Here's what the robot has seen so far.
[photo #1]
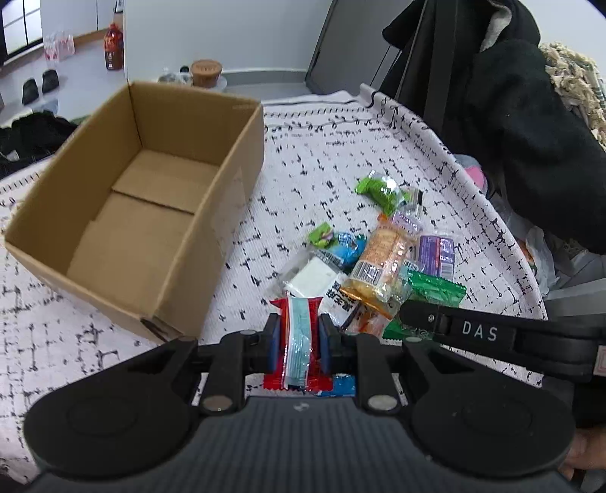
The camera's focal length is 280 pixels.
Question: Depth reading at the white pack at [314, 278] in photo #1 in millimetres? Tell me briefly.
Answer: Roughly 247 mm from the viewpoint.

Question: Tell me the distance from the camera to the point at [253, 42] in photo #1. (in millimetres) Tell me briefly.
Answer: Roughly 1040 mm.

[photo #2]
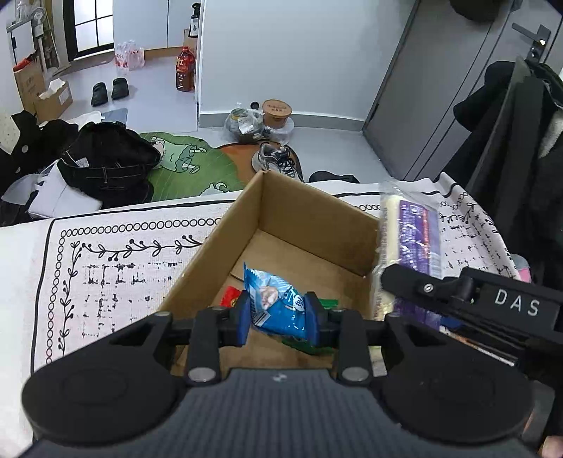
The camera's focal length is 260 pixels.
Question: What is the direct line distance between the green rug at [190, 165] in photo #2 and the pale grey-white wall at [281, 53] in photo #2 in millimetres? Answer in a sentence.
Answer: They're about 654 mm apart.

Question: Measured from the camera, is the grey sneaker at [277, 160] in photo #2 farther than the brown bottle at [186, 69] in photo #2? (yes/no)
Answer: No

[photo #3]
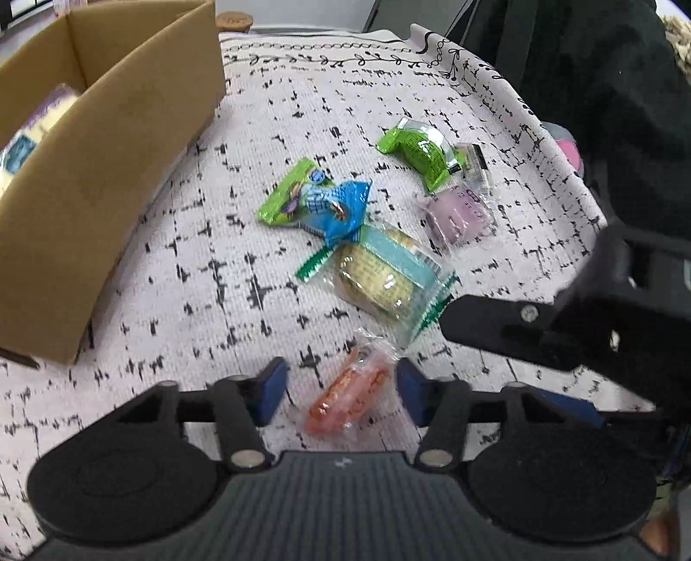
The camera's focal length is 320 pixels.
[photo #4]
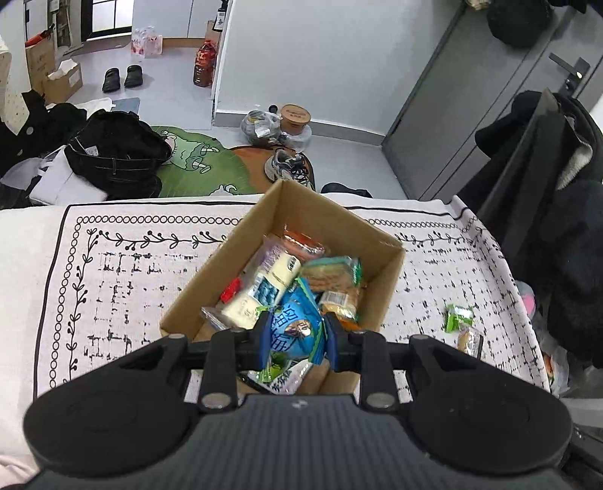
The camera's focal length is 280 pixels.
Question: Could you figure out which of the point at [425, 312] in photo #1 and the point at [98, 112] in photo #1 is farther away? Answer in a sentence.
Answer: I think the point at [98, 112] in photo #1.

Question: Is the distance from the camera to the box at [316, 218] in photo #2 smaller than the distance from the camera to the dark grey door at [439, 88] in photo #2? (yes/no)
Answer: Yes

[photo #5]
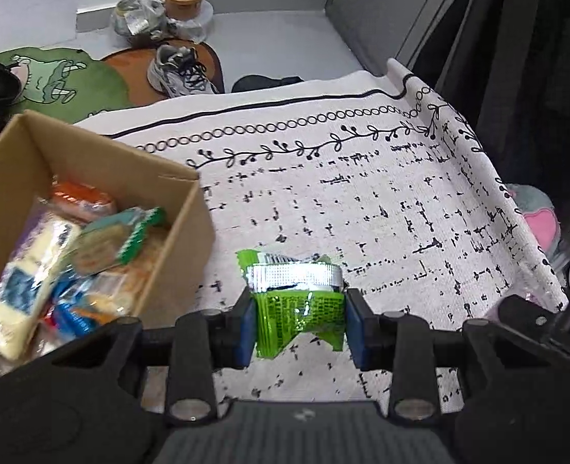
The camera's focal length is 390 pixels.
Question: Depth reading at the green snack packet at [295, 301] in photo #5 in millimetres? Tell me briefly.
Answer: Close to 137 mm.

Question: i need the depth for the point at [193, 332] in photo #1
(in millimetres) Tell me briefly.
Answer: Somewhere near 186 mm.

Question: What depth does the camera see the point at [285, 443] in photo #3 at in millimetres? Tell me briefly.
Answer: Looks like 145 mm.

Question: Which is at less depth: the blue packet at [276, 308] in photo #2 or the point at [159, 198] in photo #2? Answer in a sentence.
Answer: The blue packet at [276, 308] in photo #2 sits closer.

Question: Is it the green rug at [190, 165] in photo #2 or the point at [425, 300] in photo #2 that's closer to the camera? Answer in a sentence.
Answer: I'd say the point at [425, 300] in photo #2.

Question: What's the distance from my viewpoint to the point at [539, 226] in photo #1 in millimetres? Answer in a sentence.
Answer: The point at [539, 226] in photo #1 sits about 350 mm away.

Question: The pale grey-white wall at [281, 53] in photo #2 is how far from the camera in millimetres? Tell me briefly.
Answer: 976 mm or so.

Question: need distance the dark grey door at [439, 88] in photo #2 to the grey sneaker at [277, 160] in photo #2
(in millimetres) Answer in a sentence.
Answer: My estimate is 784 mm.

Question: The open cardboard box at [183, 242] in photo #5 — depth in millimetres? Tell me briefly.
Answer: Around 214 mm.

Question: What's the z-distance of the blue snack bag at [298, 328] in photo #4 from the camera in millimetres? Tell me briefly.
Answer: 135 mm, roughly.

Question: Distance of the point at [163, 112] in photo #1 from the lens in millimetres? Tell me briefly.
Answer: 245 mm from the camera.

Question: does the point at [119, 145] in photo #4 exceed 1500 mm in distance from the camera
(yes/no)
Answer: No

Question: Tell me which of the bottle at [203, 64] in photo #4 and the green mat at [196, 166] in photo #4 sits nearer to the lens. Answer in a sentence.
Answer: The green mat is nearer.

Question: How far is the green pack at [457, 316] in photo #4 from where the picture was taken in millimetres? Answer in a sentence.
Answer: It's about 347 mm away.

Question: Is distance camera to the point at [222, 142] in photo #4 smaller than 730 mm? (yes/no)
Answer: No

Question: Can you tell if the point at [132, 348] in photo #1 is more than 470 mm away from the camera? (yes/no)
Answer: No

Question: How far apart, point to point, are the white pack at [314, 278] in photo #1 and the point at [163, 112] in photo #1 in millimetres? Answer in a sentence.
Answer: It comes to 231 mm.

